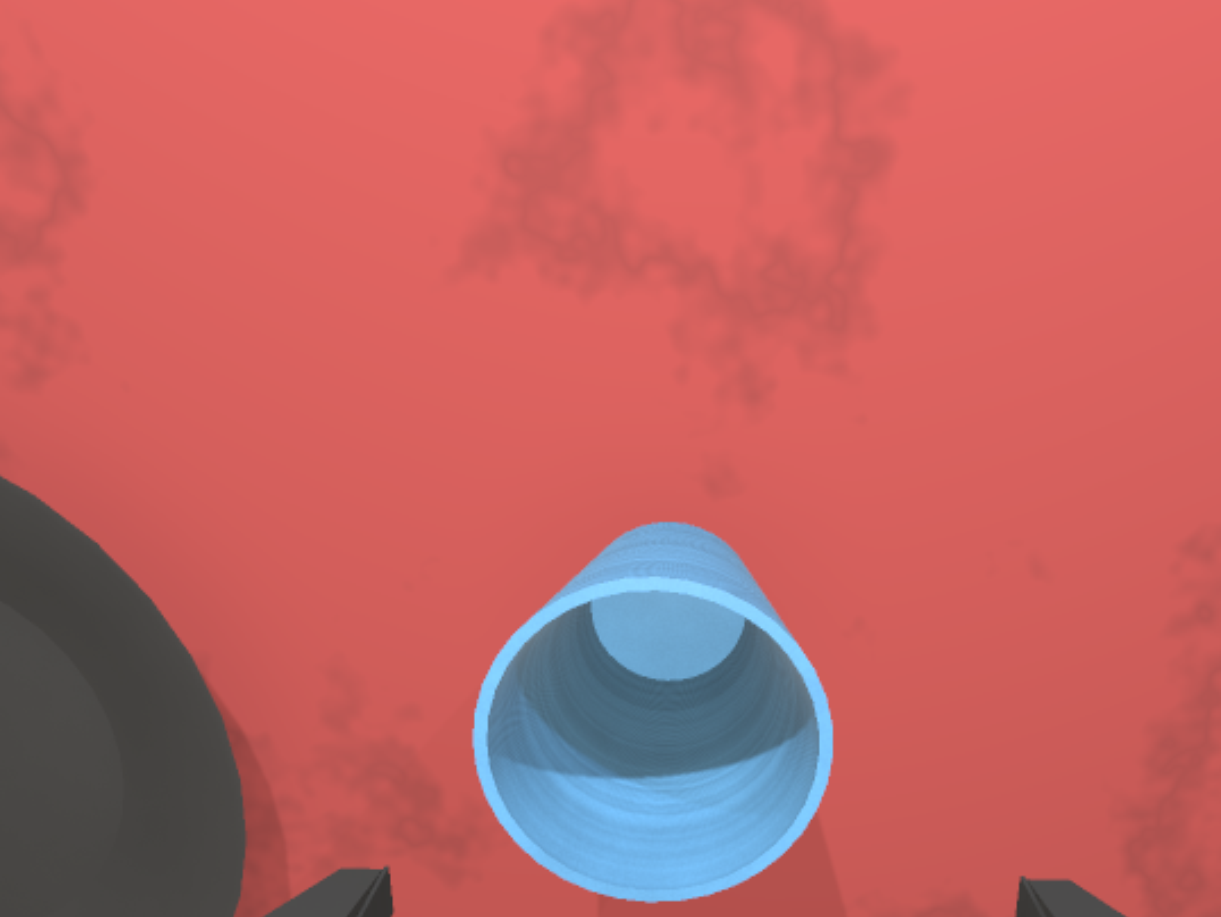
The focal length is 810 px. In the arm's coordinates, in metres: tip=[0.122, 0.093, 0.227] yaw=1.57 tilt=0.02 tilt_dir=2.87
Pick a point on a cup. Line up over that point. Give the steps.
Cup: pixel (654, 722)
Where the gripper would land: (703, 562)
Gap right in the image ≈ -0.014 m
Gap up in the image ≈ -0.043 m
Image right, in the arm's axes = (cos(yaw), sin(yaw)) = (cos(1.57), sin(1.57)) = (0.001, 1.000)
Image up, in the arm's axes = (-sin(yaw), cos(yaw)) = (-1.000, 0.001)
Move = gap right × image right + gap up × image up = -0.014 × (0.001, 1.000) + (-0.043) × (-1.000, 0.001) = (0.043, -0.014) m
Goal = tip + move = (0.122, 0.093) + (0.043, -0.014) = (0.165, 0.079) m
Distance to move = √(0.043² + (-0.014)²) = 0.045 m
Lined up to begin with (within 0.02 m)? 0.045 ≥ 0.02, so no
